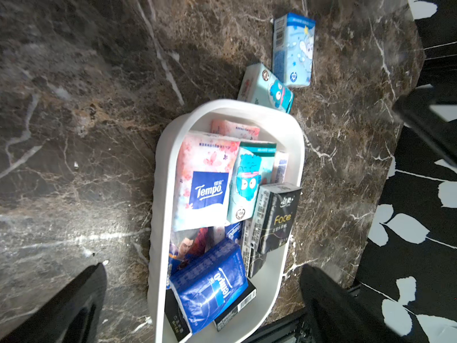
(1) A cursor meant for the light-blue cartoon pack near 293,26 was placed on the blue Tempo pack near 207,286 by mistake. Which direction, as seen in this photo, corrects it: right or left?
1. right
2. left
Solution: 1
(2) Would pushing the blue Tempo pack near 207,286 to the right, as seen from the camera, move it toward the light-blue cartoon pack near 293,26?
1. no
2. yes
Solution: 2
